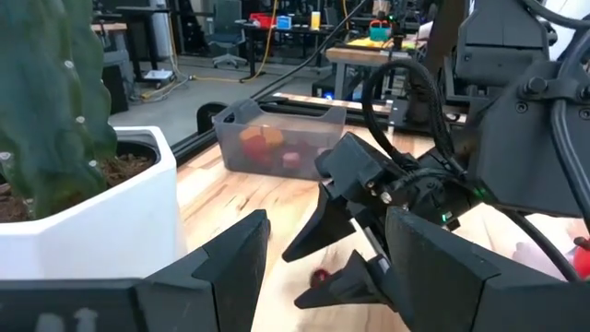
**From the camera, how far is point (x=376, y=315)?**
0.26 metres

**From the camera, how far is point (x=114, y=55)?**
3.08 metres

**From the camera, how far is point (x=284, y=31)?**
3.61 metres

